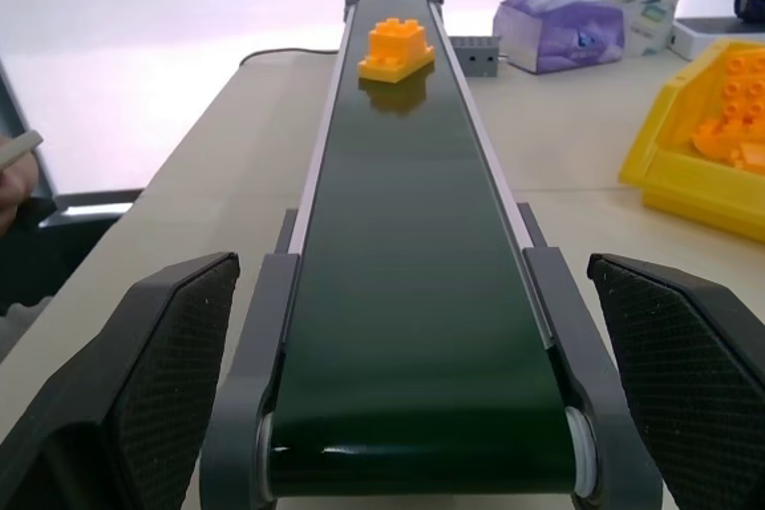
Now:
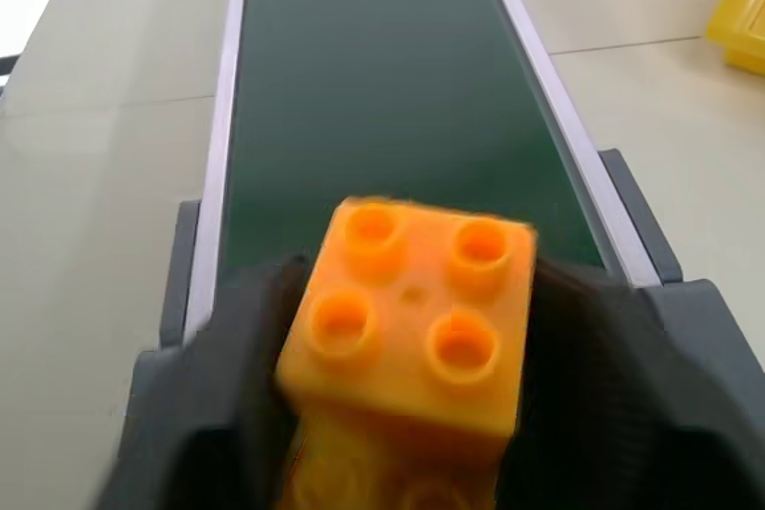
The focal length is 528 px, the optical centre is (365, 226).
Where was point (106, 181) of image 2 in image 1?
[216, 237]
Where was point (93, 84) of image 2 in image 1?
[211, 184]
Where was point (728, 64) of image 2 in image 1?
[645, 204]
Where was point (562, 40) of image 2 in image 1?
[533, 183]
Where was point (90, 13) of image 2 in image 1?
[213, 146]
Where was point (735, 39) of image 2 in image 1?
[638, 182]
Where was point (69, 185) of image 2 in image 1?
[190, 237]
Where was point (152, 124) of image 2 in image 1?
[249, 209]
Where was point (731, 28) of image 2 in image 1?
[634, 175]
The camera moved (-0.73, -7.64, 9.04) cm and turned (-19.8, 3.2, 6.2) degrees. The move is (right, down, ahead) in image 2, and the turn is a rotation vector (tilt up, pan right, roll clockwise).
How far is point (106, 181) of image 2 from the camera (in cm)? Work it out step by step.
In image 1: (216, 237)
Lens distortion: small
Without the rotation = (216, 237) rotated by (19.8, -3.2, -6.2) degrees = (167, 66)
Parallax in y = 66 - 181 = -115 px
Pixels from centre = 66 - 226 = -160 px
Depth = (focal length * move down - pixels from centre * move ahead) / parallax = (528 * (-7.64) - (-160) * 9.04) / (-115) = (-4033.92 - (-1446.4)) / (-115) = -2587.52 / (-115) = 22.5 cm
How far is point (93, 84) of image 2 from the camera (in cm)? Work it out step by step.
In image 1: (211, 184)
Lens distortion: small
Without the rotation = (211, 184) rotated by (19.8, -3.2, -6.2) degrees = (148, 6)
Parallax in y = 6 - 84 = -78 px
Pixels from centre = 6 - 226 = -220 px
Depth = (focal length * move down - pixels from centre * move ahead) / parallax = (528 * (-7.64) - (-220) * 9.04) / (-78) = (-4033.92 - (-1988.8)) / (-78) = -2045.12 / (-78) = 26.2 cm
